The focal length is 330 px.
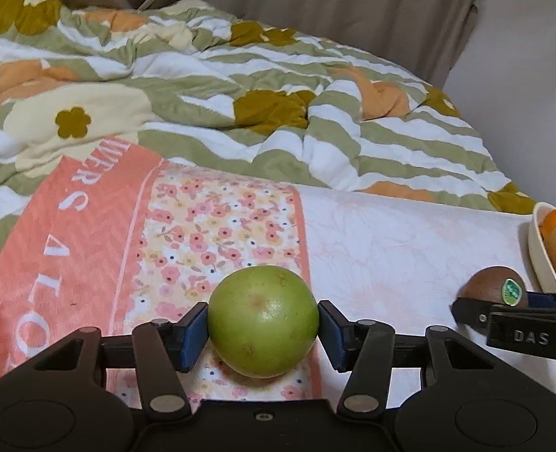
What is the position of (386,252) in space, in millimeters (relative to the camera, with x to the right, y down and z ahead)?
(82, 20, 238)

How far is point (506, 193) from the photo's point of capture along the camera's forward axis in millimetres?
591

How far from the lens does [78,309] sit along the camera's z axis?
0.149 m

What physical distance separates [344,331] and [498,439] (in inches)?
2.89

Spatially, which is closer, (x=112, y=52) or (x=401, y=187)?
(x=401, y=187)

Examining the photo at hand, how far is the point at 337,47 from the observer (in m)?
1.043

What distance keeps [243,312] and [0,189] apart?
0.509 metres

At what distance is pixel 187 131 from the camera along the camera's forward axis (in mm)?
540

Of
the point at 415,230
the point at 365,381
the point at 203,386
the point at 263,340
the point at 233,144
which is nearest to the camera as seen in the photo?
the point at 365,381

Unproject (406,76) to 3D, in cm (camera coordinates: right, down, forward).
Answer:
(46.5, -53.7, 102.9)

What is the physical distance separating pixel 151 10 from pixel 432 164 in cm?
97.2

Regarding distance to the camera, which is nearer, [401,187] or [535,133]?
[401,187]

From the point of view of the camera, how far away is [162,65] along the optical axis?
0.643 m

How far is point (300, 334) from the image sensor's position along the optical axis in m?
0.126

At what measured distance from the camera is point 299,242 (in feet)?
0.728

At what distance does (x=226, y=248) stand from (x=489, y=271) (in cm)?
19.6

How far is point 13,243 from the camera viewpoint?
150 mm

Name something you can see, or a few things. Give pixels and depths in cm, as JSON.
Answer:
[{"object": "green fruit", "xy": [263, 321], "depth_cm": 12.2}, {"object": "floral cloth", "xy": [199, 231], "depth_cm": 20.6}]
